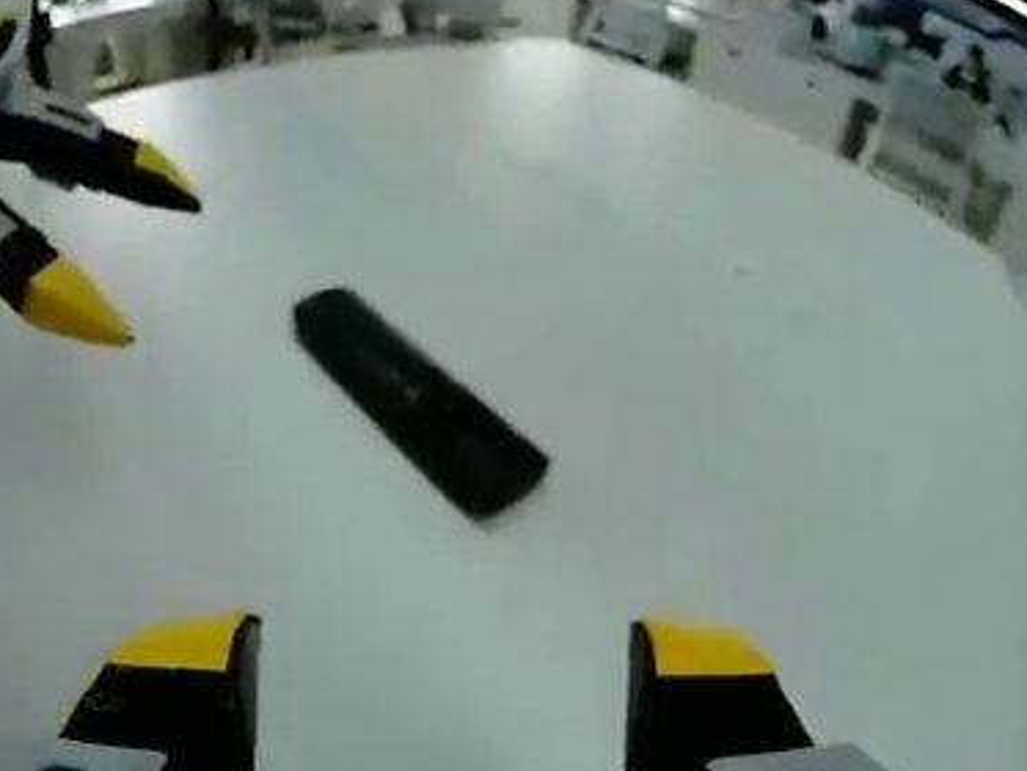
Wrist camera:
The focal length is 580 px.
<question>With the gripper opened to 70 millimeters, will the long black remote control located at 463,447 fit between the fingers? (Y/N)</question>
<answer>Y.</answer>
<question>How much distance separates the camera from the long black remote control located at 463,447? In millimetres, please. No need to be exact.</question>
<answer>227 millimeters.</answer>
